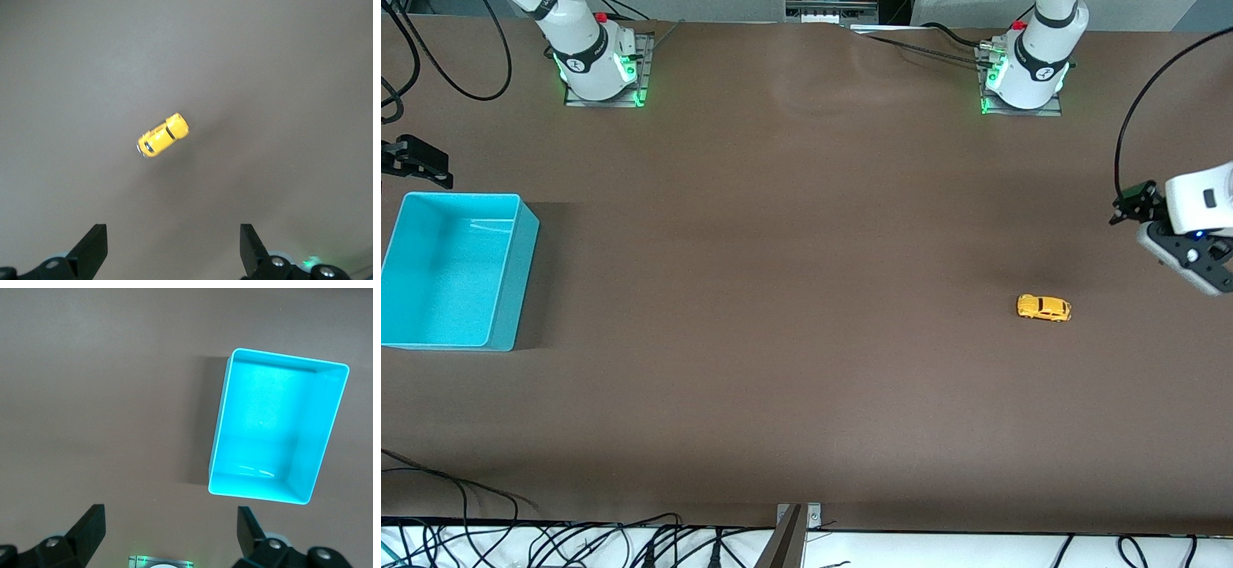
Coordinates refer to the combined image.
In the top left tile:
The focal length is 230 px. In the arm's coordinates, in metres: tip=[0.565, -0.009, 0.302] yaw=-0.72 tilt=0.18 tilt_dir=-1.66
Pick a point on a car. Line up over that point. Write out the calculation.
Car: pixel (164, 135)
Going straight down, the gripper lands at: (166, 140)
Error right in the picture ≈ -0.004 m
Error up in the picture ≈ 0.011 m
Picture right, in the arm's axes = (cos(yaw), sin(yaw)) = (cos(-0.72), sin(-0.72)) = (0.752, -0.659)
Picture up, in the arm's axes = (-sin(yaw), cos(yaw)) = (0.659, 0.752)
Move = error right × picture right + error up × picture up = -0.004 × (0.752, -0.659) + 0.011 × (0.659, 0.752) = (0.004, 0.011) m
Goal = tip + move = (0.565, -0.009) + (0.004, 0.011) = (0.569, 0.002) m
Length of the move = √(0.004² + 0.011²) = 0.012 m
Lined up already (within 0.02 m)? 0.012 < 0.02, so yes
